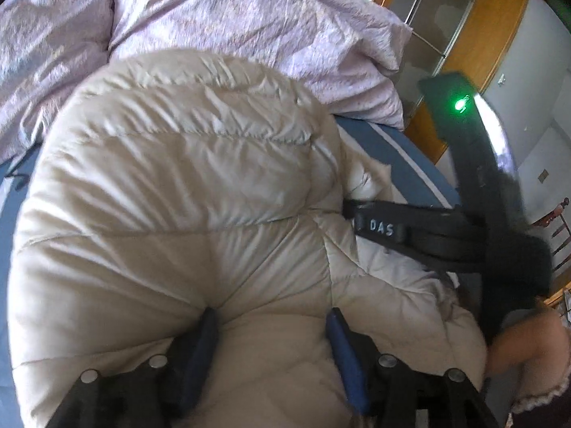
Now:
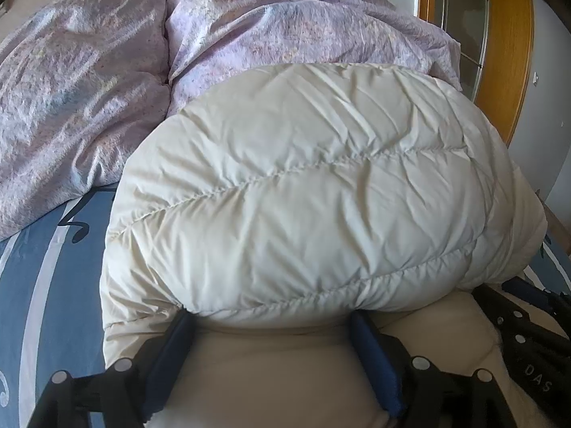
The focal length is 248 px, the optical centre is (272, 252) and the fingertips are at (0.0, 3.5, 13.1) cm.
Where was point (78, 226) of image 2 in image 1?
[21, 177]
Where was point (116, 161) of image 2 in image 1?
[56, 119]
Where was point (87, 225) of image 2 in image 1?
[28, 175]
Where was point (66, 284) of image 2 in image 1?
[8, 226]
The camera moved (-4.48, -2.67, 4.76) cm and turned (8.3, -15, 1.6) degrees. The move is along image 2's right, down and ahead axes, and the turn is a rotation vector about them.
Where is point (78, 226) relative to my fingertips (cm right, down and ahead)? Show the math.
Match in image 1: (21, 177)
Lens distortion: too large to triangulate
Depth: about 21.8 cm
Right of the camera: about -22.2 cm
Down from the camera: about -3.0 cm
Offset = (right, down, depth) - fingertips = (-22.2, -3.0, 21.8) - (0.0, 3.5, 13.1) = (-22.2, -6.5, 8.7) cm
Between the fingers? no
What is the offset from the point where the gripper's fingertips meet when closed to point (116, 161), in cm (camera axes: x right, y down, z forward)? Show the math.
Match in image 1: (56, 119)
Lens distortion: too large to triangulate
Depth: about 24.3 cm
Right of the camera: about -18.9 cm
Down from the camera: about -11.1 cm
Offset = (right, down, depth) - fingertips = (-18.9, -11.1, 24.3) - (0.0, 3.5, 13.1) = (-18.9, -14.6, 11.2) cm
Between the fingers? no
